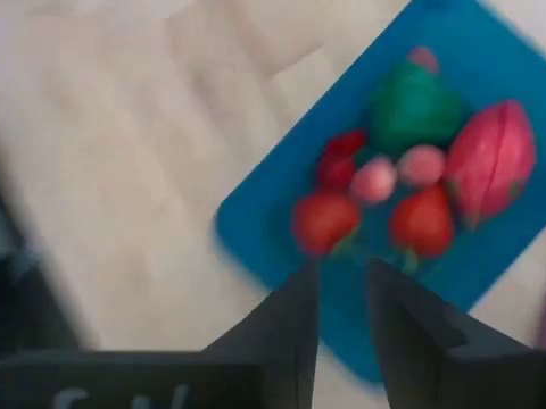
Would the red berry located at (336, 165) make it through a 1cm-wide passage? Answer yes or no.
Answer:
No
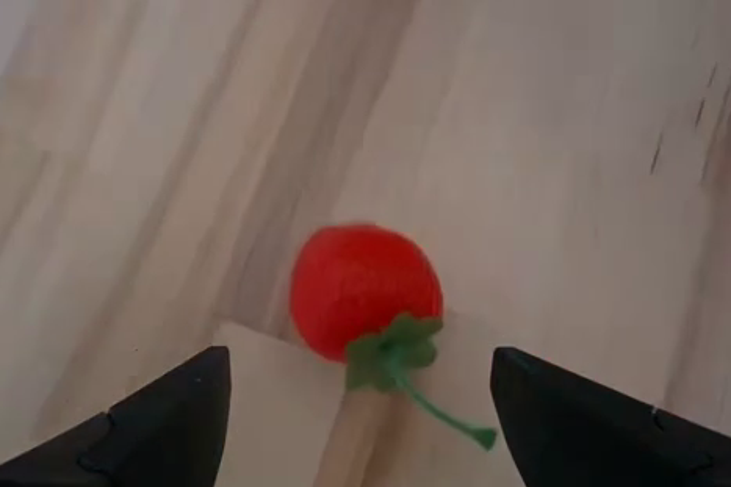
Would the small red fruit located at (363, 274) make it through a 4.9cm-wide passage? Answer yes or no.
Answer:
Yes
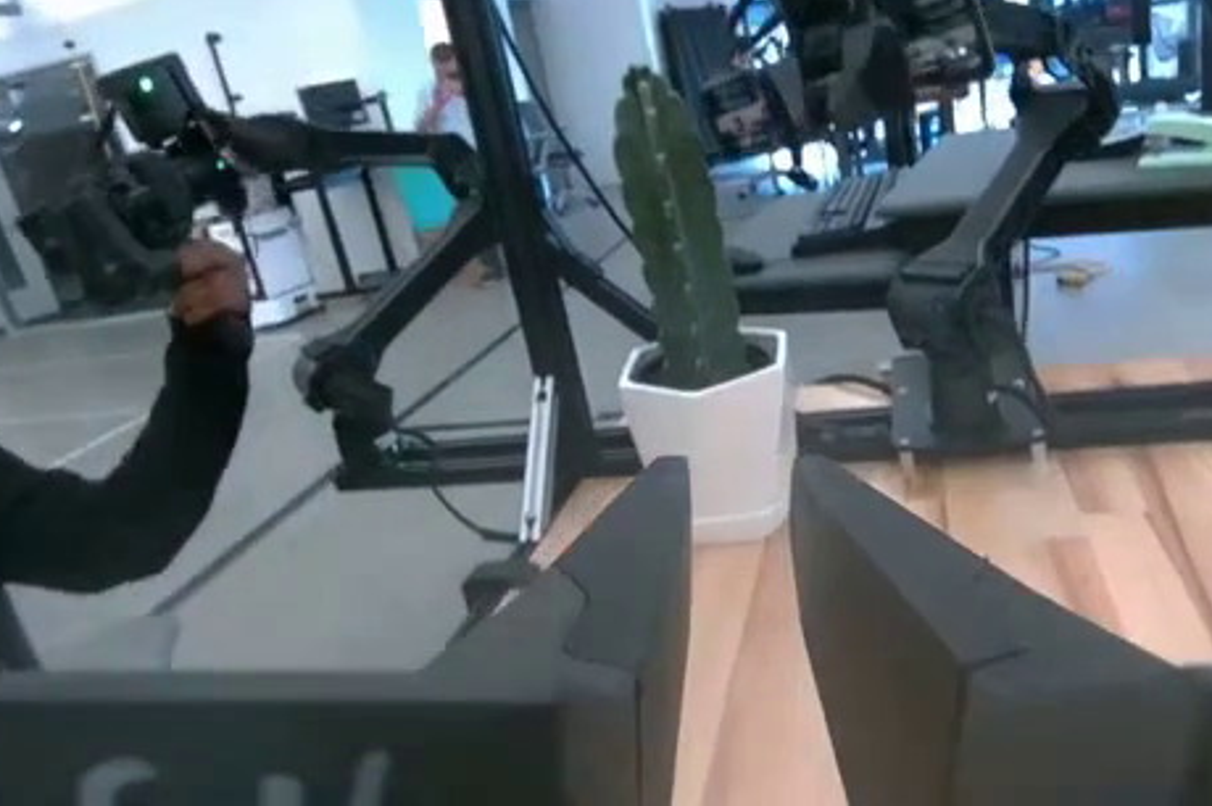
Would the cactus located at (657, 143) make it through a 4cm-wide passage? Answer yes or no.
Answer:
No
